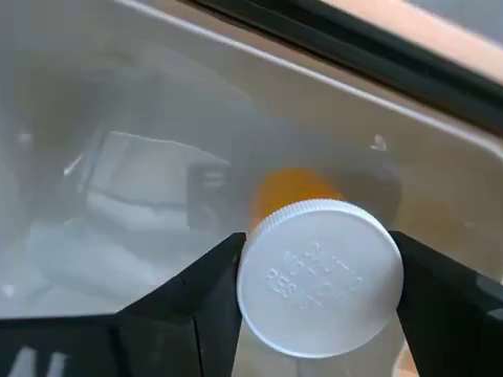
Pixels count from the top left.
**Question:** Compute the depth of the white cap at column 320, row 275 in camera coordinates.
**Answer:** 8.6cm

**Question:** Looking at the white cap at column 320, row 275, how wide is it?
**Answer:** 4.3cm

